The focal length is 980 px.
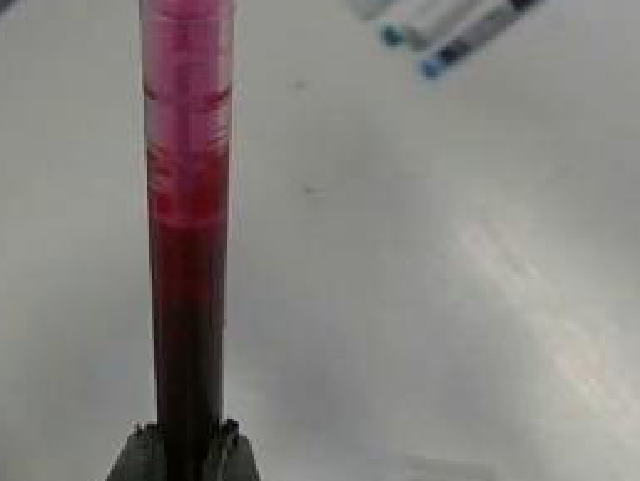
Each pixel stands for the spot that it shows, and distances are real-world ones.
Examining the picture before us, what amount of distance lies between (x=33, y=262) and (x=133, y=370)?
4.39 inches

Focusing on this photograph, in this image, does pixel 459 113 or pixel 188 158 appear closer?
pixel 188 158

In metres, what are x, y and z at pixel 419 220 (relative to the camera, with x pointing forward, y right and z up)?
(0.543, 0.053, 0.010)

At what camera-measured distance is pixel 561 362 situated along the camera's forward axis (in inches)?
19.27

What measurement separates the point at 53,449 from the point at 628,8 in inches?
15.97

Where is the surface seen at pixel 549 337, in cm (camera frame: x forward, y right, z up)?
(49.6, 11.3, -4.9)

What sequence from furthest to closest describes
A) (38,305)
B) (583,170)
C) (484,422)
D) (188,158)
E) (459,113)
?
(38,305) → (459,113) → (583,170) → (484,422) → (188,158)

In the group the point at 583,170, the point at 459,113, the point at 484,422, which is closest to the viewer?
the point at 484,422

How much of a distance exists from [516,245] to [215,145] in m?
0.42

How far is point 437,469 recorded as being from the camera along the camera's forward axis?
1.601 ft

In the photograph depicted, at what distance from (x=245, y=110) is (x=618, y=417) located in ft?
0.93

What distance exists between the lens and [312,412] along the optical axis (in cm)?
52.1

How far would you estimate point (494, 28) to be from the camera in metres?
0.57

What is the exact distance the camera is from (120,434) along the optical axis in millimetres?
555

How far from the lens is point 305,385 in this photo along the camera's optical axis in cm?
52.8

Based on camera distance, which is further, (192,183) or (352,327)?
(352,327)

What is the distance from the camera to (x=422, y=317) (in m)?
0.52

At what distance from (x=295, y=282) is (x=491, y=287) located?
109mm

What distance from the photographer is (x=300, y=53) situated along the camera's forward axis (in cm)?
61.1

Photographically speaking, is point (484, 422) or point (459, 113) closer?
point (484, 422)

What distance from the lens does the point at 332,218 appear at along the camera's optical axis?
0.56 m

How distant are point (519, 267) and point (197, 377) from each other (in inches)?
15.96

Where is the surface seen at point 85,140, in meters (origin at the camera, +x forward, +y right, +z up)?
(0.644, -0.155, 0.066)
